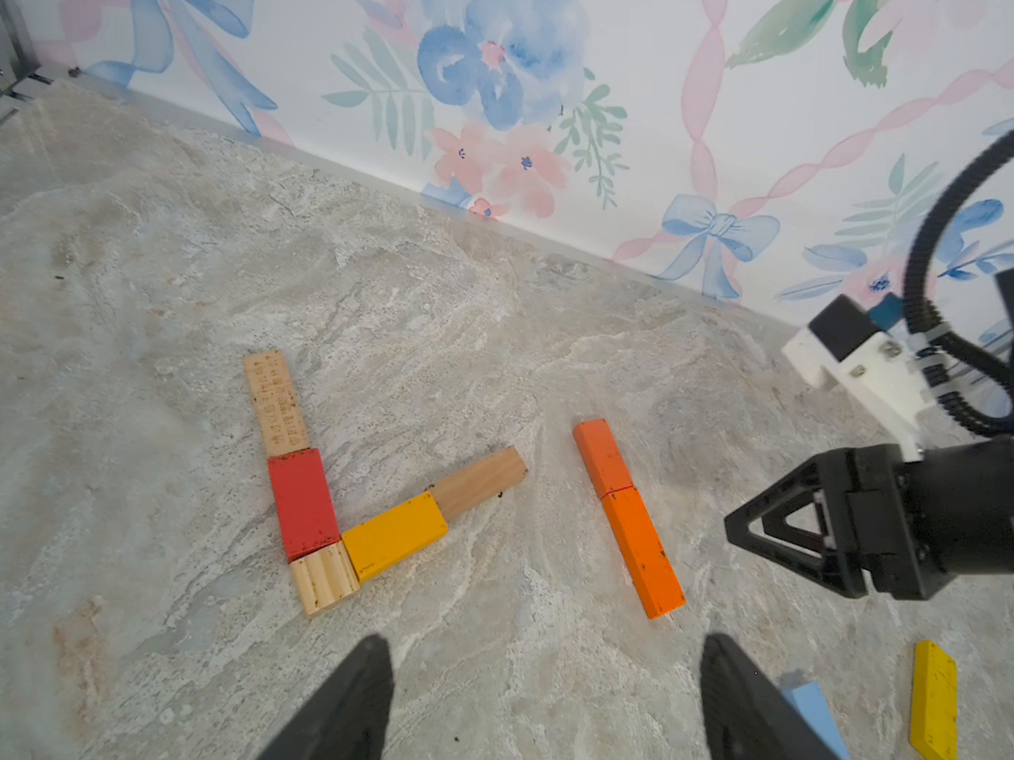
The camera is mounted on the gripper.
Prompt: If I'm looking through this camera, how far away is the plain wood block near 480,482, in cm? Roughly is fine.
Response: 35

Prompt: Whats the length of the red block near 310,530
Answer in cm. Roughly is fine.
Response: 6

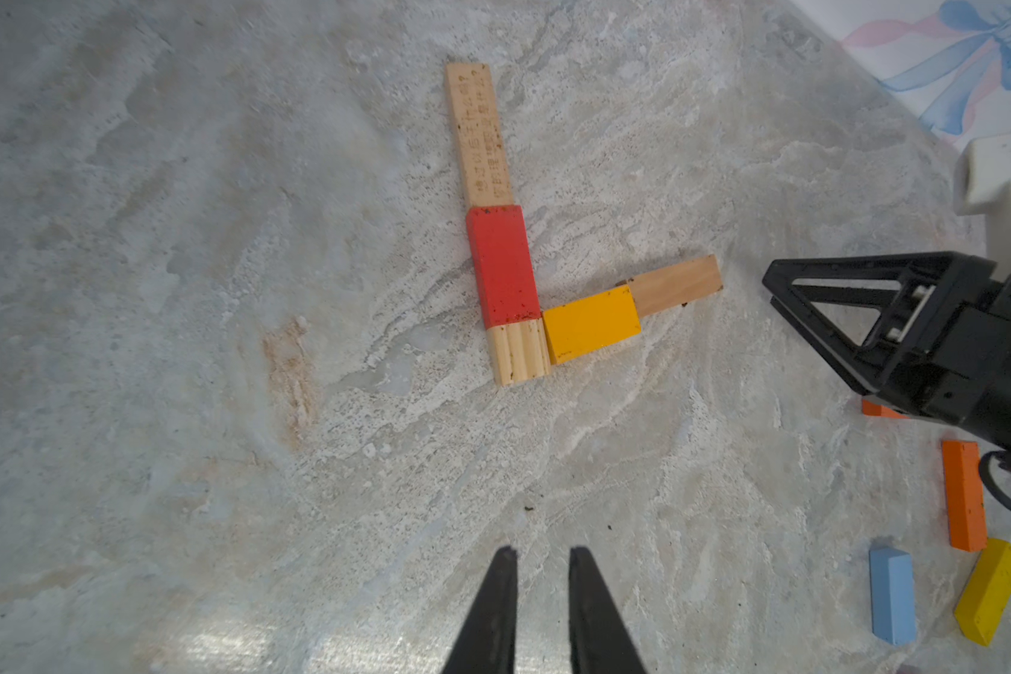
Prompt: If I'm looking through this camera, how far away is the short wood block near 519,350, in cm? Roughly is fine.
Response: 22

